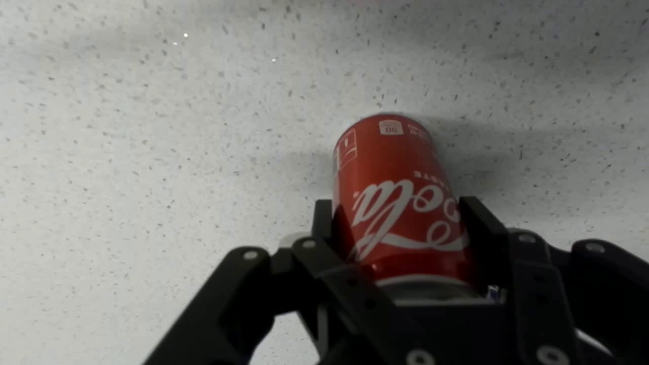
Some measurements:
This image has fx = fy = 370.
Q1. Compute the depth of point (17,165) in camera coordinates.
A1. 216 millimeters.

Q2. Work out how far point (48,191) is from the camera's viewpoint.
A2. It's about 228 millimeters away.

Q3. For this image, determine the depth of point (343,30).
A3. About 157 millimeters.

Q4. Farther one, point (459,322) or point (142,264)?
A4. The more distant is point (142,264).

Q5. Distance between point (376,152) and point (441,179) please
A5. Roughly 29 millimeters in a straight line.

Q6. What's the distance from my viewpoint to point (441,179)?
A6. Its depth is about 154 millimeters.

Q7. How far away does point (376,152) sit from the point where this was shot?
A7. Maybe 160 millimeters.

